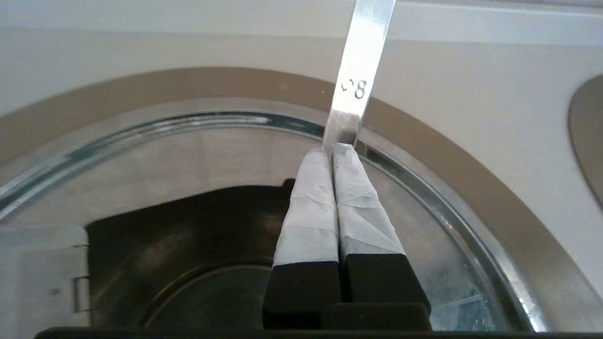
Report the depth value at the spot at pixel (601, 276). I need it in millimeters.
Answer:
approx. 165 millimeters
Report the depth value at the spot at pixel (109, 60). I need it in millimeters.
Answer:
approx. 208 millimeters
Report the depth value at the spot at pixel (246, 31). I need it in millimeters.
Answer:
approx. 240 millimeters
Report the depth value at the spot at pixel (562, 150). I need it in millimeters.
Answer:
approx. 213 millimeters
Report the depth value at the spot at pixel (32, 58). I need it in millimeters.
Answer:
approx. 197 millimeters
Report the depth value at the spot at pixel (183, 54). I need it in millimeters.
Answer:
approx. 219 millimeters
